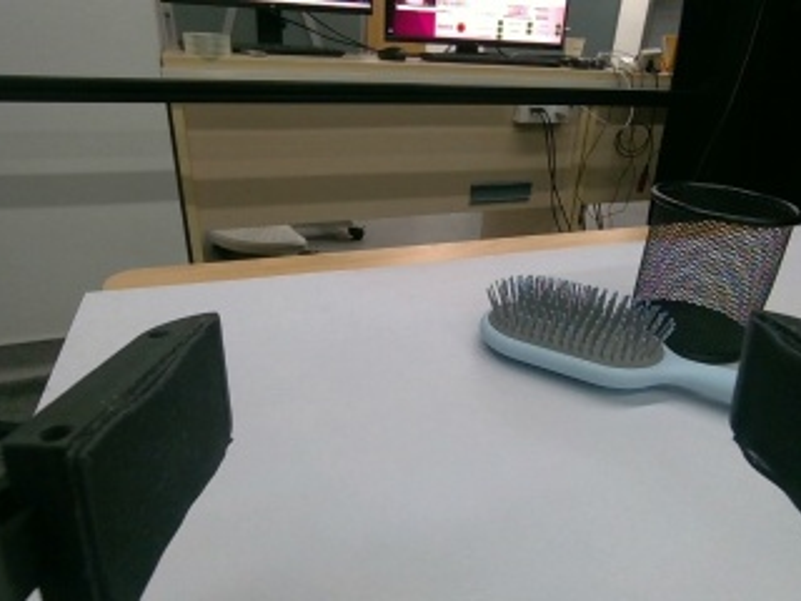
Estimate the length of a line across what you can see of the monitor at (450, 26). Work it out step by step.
Actual span ≈ 60.0 cm
Opposite edges: (386, 26), (564, 26)
Span in the image = 564 − 386 = 178 px
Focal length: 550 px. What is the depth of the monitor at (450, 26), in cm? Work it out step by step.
Depth = focal length × actual span / span in the image = 550 × 60.0 / 178 = 185.4 cm
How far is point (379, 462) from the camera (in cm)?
25.5
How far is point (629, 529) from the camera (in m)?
0.226
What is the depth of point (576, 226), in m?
1.812
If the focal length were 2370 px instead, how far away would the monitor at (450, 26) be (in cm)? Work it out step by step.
Depth = focal length × actual span / span in the image = 2370 × 60.0 / 178 = 798.9 cm
